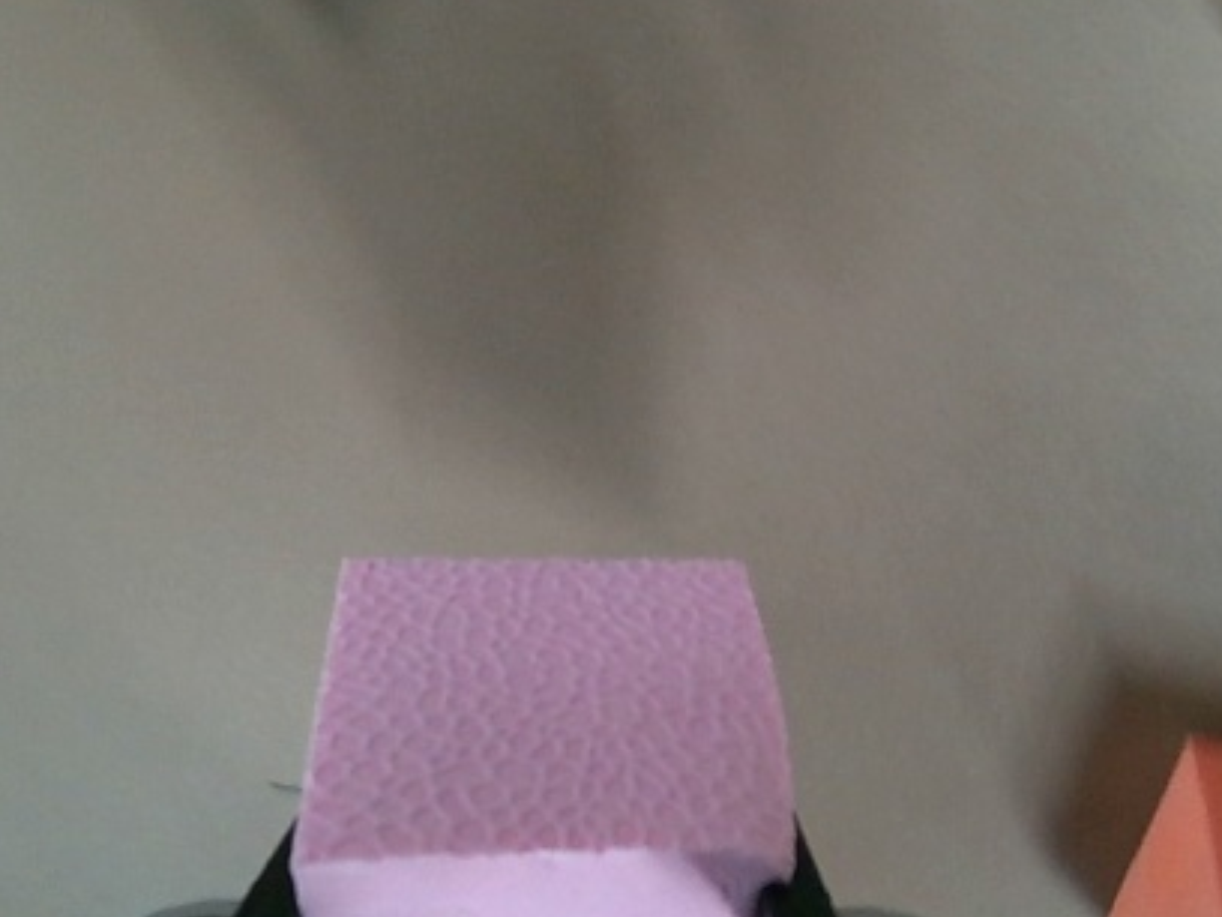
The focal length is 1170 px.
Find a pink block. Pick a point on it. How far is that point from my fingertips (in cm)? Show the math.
Where the fingertips would meet: pixel (550, 889), depth ~ 16.4 cm
Pink block: pixel (543, 834), depth ~ 12.5 cm
Forward = object depth - fingertip depth = 12.5 - 16.4 = -3.9 cm
Right of the fingertips ~ 0.2 cm
Down from the fingertips ~ -2.1 cm
Total distance = sqrt(forward**2 + right**2 + down**2) = sqrt((-3.9)**2 + 0.2**2 + (-2.1)**2) = 4.4 cm
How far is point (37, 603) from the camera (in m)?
0.338
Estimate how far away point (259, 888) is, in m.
0.129
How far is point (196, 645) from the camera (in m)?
0.328
